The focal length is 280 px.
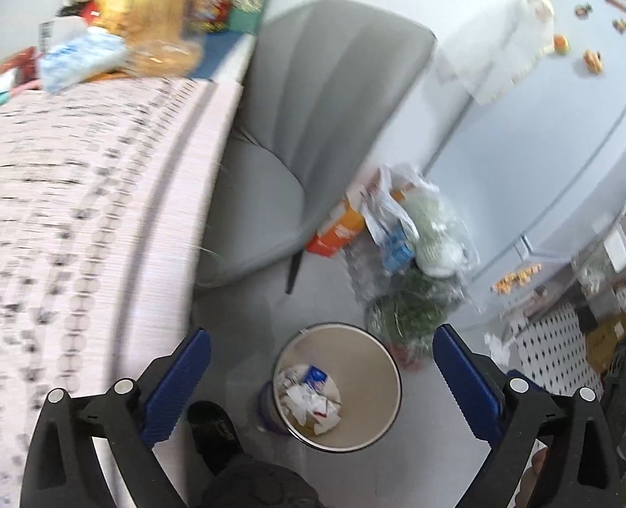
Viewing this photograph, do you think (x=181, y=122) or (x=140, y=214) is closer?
(x=140, y=214)

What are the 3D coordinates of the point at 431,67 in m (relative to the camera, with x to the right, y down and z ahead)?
(0.372, -0.590, 0.682)

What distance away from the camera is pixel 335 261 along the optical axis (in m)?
1.143

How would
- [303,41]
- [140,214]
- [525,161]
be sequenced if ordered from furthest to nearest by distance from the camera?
1. [525,161]
2. [303,41]
3. [140,214]

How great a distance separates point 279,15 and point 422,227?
28.42 inches

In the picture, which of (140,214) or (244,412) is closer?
(140,214)

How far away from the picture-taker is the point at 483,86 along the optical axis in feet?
2.064

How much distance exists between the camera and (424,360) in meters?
0.856

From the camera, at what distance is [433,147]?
0.957 metres

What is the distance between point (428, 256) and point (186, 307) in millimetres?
749

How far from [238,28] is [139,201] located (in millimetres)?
627

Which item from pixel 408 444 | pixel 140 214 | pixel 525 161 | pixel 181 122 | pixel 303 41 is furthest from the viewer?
pixel 408 444

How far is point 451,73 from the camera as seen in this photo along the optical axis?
67.2cm

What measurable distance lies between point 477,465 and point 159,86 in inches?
60.24

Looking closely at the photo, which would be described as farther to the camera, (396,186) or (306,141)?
(396,186)

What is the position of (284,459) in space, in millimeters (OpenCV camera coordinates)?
(-89, 615, 671)

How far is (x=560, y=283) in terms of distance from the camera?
3.208ft

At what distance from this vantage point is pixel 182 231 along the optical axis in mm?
165

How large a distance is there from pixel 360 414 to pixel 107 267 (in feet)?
1.886

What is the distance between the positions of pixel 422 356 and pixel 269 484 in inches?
28.78

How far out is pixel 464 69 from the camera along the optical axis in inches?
24.74

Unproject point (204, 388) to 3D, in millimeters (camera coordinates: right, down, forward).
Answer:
(-326, 403, 727)

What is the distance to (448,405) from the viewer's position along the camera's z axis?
35.83 inches
